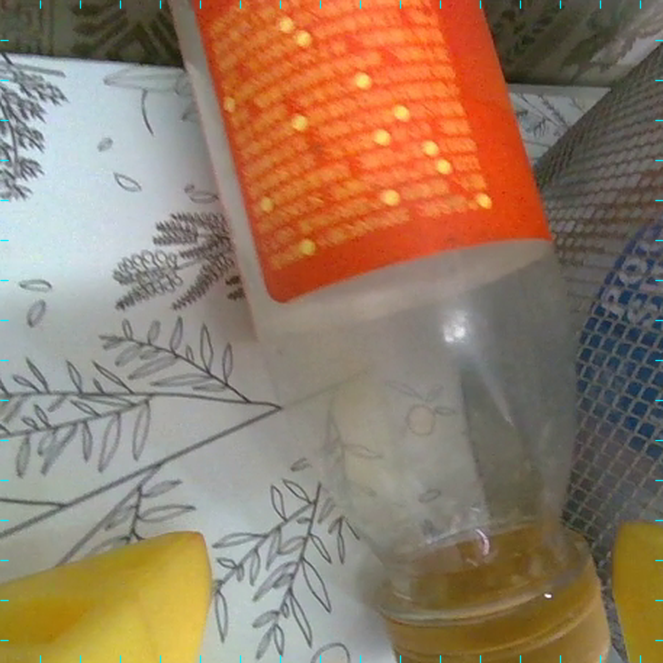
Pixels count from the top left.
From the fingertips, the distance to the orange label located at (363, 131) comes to 68 mm.
